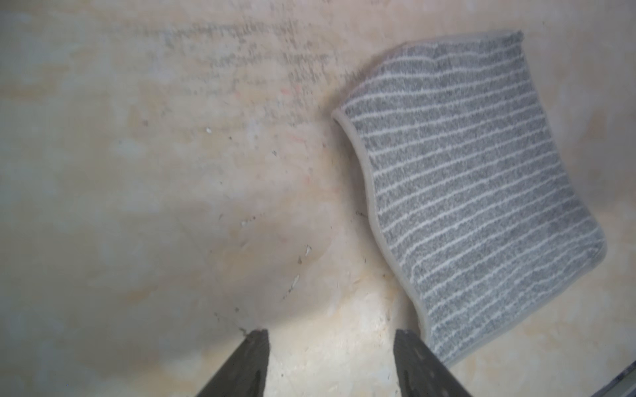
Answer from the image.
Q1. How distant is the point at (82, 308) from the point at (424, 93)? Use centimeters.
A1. 26.0

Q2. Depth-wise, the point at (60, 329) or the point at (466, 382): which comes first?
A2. point at (60, 329)

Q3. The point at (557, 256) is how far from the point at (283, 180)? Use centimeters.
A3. 27.2

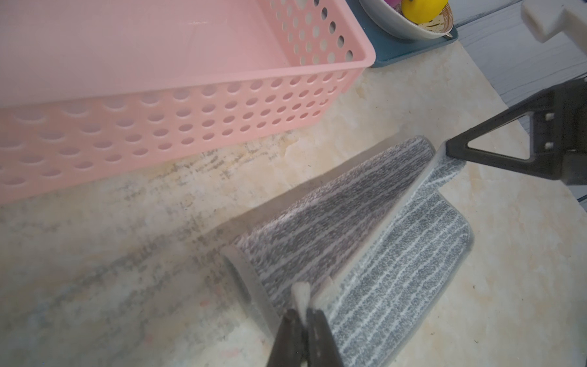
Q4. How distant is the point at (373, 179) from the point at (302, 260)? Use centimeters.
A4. 10.7

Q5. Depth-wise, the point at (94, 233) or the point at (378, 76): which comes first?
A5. point at (94, 233)

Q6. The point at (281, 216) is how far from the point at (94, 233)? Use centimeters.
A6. 12.0

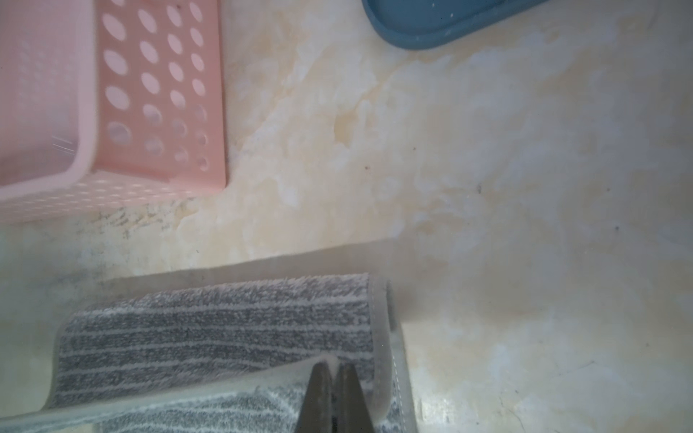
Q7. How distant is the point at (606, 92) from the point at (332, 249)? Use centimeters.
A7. 14.8

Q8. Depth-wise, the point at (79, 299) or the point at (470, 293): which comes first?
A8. point at (470, 293)

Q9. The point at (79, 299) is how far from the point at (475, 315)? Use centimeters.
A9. 33.2

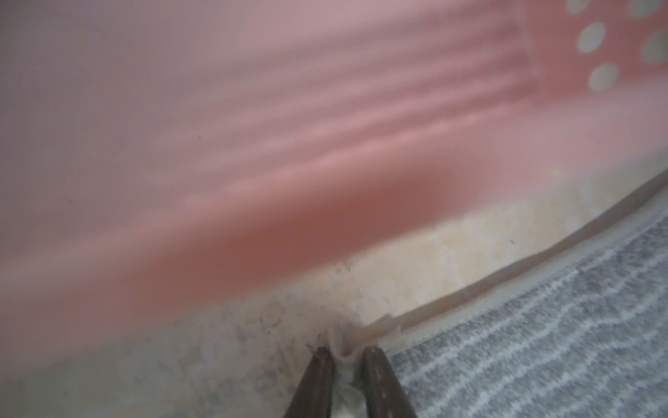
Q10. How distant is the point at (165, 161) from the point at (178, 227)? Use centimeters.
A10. 2.3

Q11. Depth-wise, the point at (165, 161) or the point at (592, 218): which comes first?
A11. point at (165, 161)

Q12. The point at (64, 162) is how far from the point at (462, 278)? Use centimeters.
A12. 15.5

